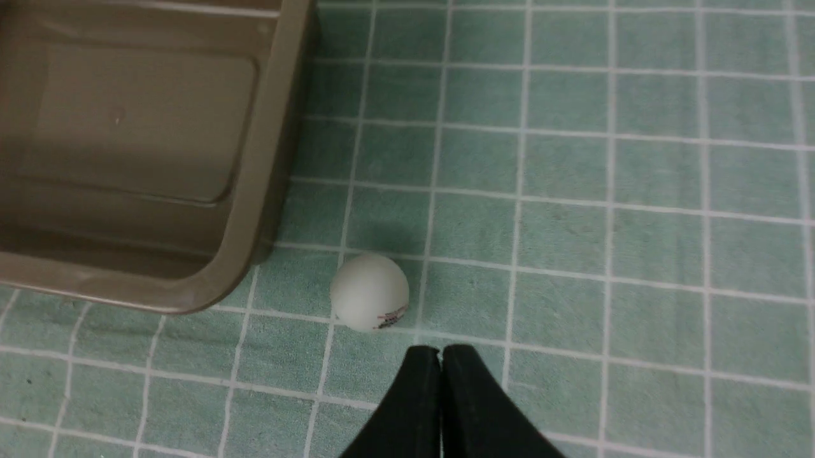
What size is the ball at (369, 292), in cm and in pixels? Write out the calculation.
Actual size: about 3.9 cm
Edge pixels: (369, 252), (369, 331)
Apparent size = 331 - 252 = 79 px
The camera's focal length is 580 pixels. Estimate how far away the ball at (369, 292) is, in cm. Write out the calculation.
Depth = focal length * actual size / apparent size = 580 * 3.9 / 79 = 28.6 cm
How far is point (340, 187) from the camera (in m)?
0.339
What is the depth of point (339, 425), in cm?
30.5
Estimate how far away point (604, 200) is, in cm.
32.0
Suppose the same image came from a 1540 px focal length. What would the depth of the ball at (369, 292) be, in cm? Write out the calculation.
Depth = focal length * actual size / apparent size = 1540 * 3.9 / 79 = 76.0 cm
